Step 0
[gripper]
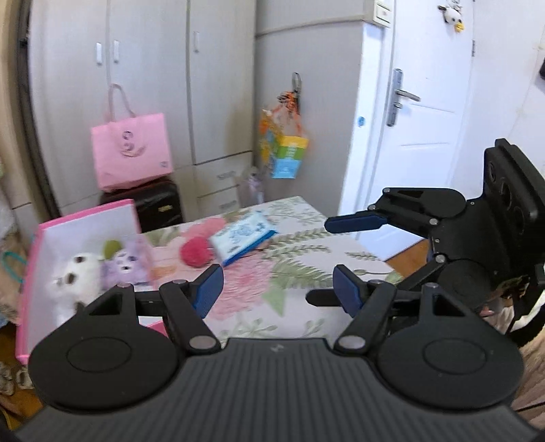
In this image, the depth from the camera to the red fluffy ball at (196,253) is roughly 42.7 centimeters.
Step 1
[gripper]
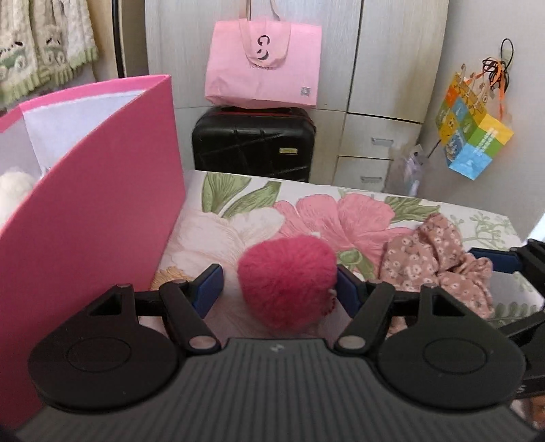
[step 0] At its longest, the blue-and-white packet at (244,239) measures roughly 11.6 centimeters.
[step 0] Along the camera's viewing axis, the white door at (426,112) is 91.8 centimeters out.
